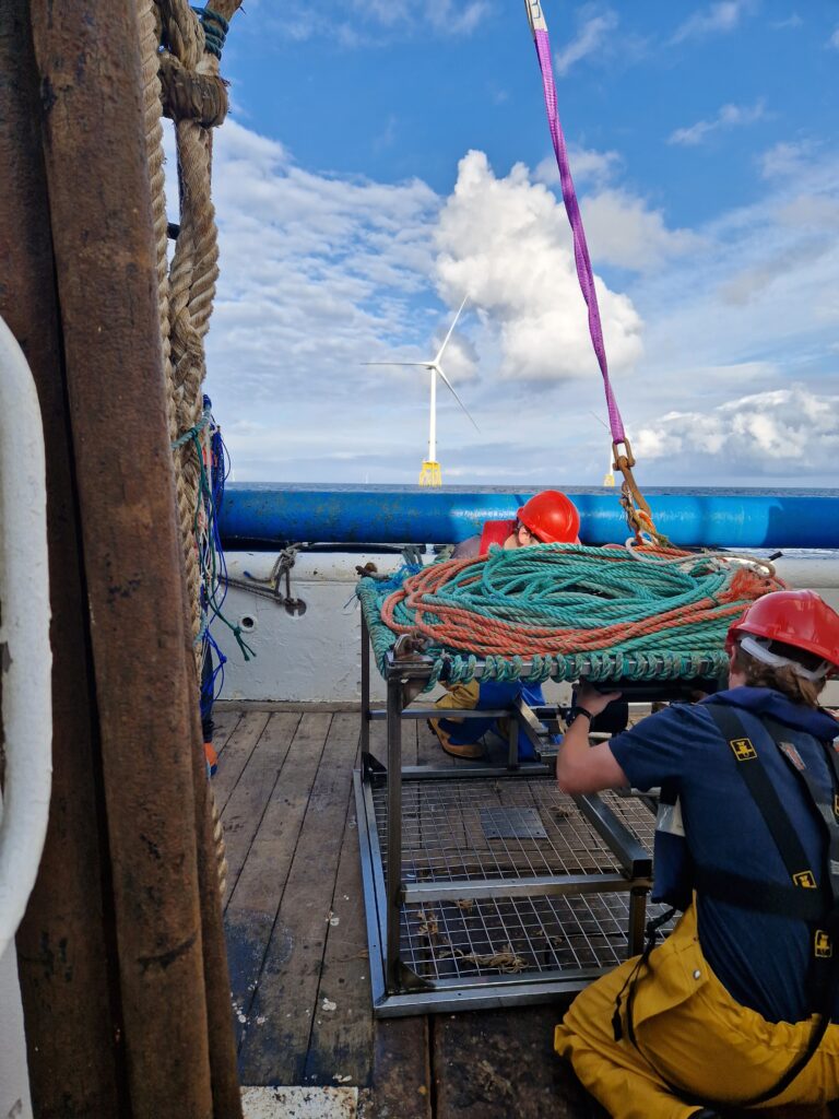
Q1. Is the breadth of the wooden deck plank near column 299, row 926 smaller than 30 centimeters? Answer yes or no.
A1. Yes

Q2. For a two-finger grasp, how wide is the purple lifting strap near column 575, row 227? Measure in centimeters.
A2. 3.9 centimeters

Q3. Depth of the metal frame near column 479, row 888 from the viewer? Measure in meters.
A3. 1.994 meters

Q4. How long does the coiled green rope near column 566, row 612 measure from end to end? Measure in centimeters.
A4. 110.5 centimeters

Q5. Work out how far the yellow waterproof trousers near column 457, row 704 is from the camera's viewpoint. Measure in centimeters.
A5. 325.1 centimeters

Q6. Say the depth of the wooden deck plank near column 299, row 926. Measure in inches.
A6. 87.6 inches

